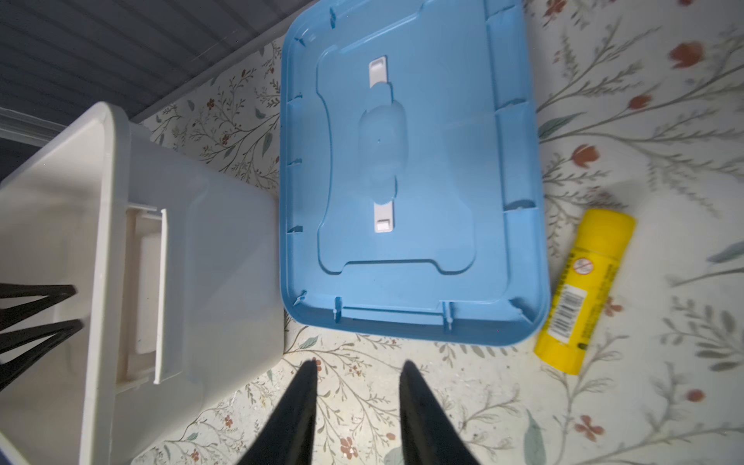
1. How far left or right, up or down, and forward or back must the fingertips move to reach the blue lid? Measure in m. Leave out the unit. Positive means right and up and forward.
0.051, 0.021, 0.171
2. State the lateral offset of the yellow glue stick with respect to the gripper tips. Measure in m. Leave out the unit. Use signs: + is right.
0.139
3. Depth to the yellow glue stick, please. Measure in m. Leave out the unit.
0.158
